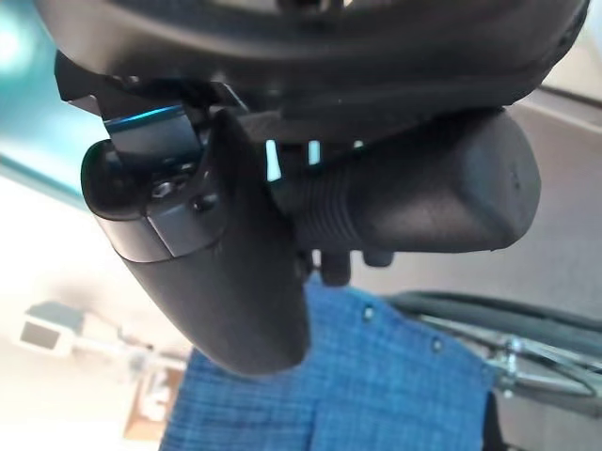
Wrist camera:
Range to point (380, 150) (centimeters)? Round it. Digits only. 7
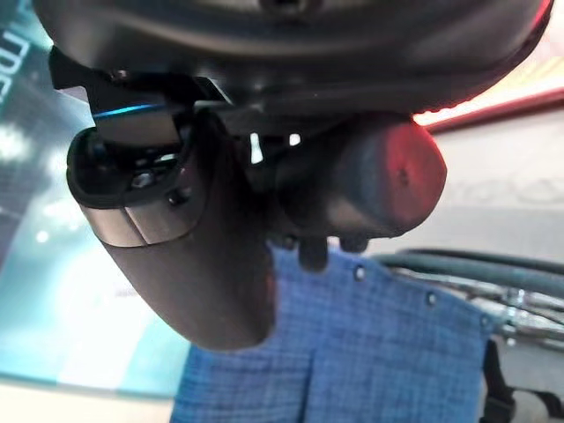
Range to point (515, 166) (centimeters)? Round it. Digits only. 66
